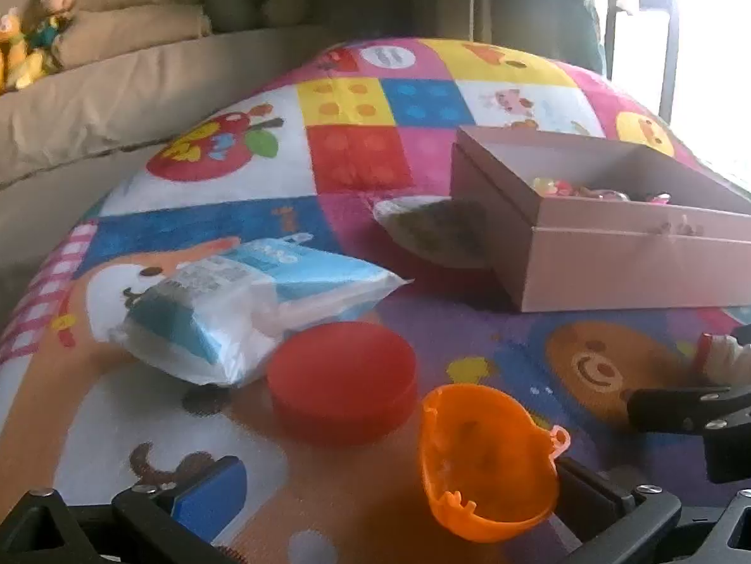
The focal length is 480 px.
Making a two-panel strip of the blue-white tissue pack and the orange plastic shell arranged as they are in the photo, which panel goes on the right, the blue-white tissue pack or the orange plastic shell?
the orange plastic shell
To make the centring error on the blue-white tissue pack worse, should the camera be rotated left or right?
right
